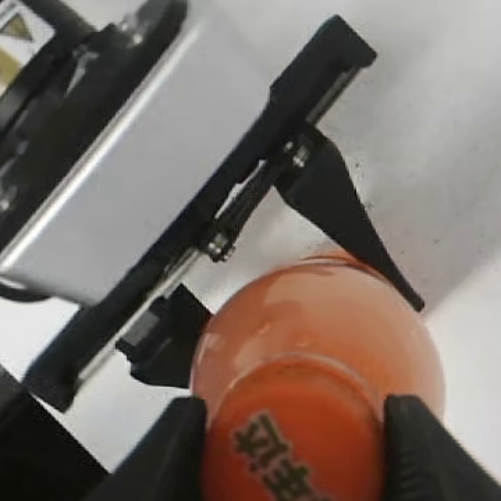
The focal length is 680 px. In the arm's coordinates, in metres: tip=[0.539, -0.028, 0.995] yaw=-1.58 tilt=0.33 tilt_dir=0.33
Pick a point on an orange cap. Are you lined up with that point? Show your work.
Orange cap: at (297, 476)
Where the gripper would land: (297, 450)
Offset right in the picture ~ 0.002 m
Offset up in the picture ~ 0.001 m
Picture right, in the arm's axes = (cos(yaw), sin(yaw)) = (cos(-1.58), sin(-1.58)) = (-0.009, -1.000)
Picture up, in the arm's axes = (-sin(yaw), cos(yaw)) = (1.000, -0.009)
Move = offset right * picture right + offset up * picture up = 0.002 * (-0.009, -1.000) + 0.001 * (1.000, -0.009) = (0.001, -0.002) m
Target = tip + move = (0.539, -0.028) + (0.001, -0.002) = (0.540, -0.030) m
Length of the move = sqrt(0.001**2 + (-0.002)**2) = 0.002 m
Lined up (within 0.02 m)? 0.002 < 0.02, so yes
